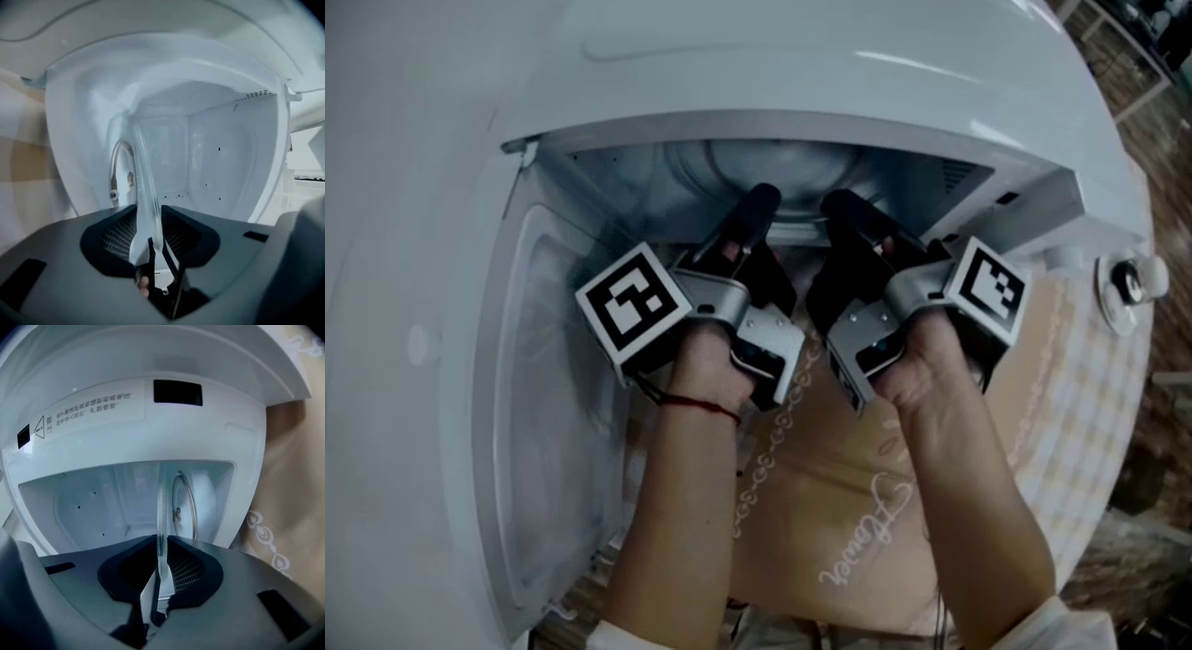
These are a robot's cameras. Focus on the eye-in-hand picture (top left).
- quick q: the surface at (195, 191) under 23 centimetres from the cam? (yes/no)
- No.
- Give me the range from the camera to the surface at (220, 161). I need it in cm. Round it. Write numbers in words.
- Twenty centimetres.
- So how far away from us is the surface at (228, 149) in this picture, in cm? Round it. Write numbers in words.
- Seventeen centimetres.
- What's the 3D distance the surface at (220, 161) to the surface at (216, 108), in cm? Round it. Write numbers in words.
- Eleven centimetres.
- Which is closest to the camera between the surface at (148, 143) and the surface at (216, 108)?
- The surface at (216, 108).
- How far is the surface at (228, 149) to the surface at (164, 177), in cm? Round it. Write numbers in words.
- Twenty-three centimetres.
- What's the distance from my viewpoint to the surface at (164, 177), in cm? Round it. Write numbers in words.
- Thirty-five centimetres.
